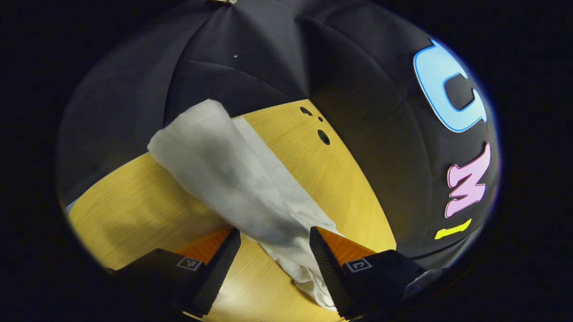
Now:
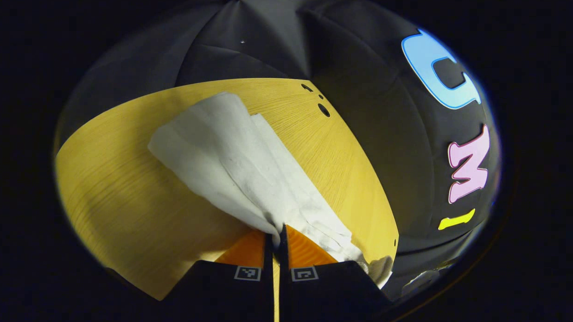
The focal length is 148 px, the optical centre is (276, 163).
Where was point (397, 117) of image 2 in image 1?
[400, 142]
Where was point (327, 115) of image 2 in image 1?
[327, 140]
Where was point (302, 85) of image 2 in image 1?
[301, 109]
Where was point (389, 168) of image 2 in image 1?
[388, 190]
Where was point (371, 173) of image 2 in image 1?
[370, 197]
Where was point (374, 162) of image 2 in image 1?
[373, 184]
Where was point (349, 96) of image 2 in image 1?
[351, 118]
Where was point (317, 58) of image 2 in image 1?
[318, 75]
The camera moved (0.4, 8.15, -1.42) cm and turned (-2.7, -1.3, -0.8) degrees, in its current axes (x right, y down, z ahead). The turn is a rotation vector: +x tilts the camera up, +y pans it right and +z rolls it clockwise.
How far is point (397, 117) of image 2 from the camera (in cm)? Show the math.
Match in image 1: (400, 142)
Lens distortion: too large to triangulate
Depth ≈ 34.1 cm
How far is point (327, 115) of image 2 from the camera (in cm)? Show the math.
Match in image 1: (327, 140)
Lens distortion: too large to triangulate
Depth ≈ 40.4 cm
